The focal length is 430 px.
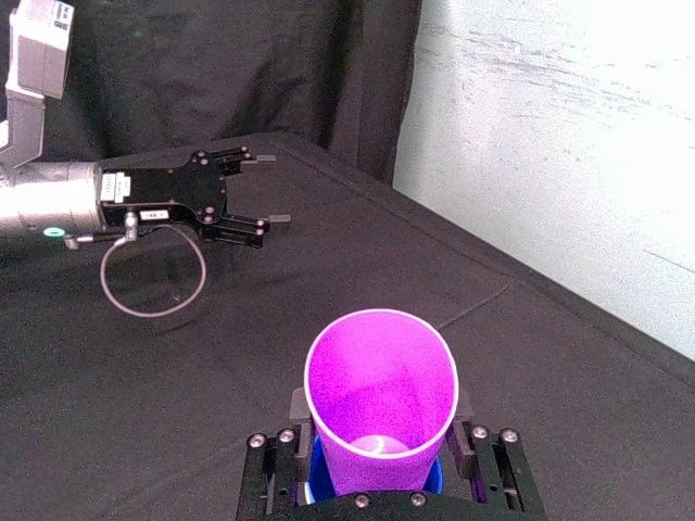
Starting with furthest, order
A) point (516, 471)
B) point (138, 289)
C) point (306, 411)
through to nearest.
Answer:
point (138, 289) → point (306, 411) → point (516, 471)

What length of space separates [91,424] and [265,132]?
649 mm

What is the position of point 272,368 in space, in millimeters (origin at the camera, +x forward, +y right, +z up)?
(365, -68, -86)

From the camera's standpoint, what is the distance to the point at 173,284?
1.469 ft

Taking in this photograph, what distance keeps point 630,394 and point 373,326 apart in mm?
297

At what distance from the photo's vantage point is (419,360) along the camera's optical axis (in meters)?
0.182

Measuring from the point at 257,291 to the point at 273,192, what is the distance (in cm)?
23.1

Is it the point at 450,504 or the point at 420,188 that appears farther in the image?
the point at 420,188

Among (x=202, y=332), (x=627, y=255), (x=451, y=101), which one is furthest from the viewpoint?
(x=451, y=101)

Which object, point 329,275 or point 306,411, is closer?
point 306,411

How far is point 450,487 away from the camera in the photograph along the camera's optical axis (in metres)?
0.287

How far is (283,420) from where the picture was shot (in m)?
0.323

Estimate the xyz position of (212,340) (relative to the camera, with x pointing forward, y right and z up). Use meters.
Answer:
(0.387, -0.126, -0.066)

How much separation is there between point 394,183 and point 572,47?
0.505m

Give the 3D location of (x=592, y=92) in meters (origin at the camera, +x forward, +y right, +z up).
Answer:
(0.632, 0.359, 0.261)

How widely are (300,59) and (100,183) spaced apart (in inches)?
20.92

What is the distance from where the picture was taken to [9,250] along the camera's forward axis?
19.12 inches

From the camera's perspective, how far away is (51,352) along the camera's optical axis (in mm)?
367

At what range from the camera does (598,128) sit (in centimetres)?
63.8

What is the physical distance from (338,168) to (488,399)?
47.4 cm

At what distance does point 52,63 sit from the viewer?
0.783ft

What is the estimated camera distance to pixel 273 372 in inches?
14.18

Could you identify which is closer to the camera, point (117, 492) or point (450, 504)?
point (450, 504)
